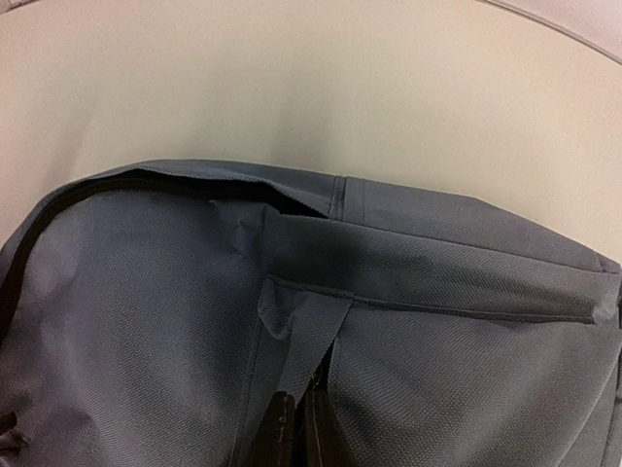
Where along the depth axis is the surface at column 450, row 42, counting from the camera, in cm? A rough figure will do. -> Roughly 29 cm.
Where along the depth axis is the surface at column 255, row 158, counting from the camera, in cm? A rough figure will do. -> Roughly 25 cm.
Where along the depth axis is the surface at column 207, row 148, counting from the camera, in cm? A rough figure will do. -> Roughly 25 cm.
Where along the depth axis is the surface at column 505, row 255, counting from the camera, in cm? A rough figure will do. -> Roughly 14 cm.
Where along the depth axis is the surface at column 48, row 290, counting from the camera, in cm? A rough figure will do. -> Roughly 15 cm.
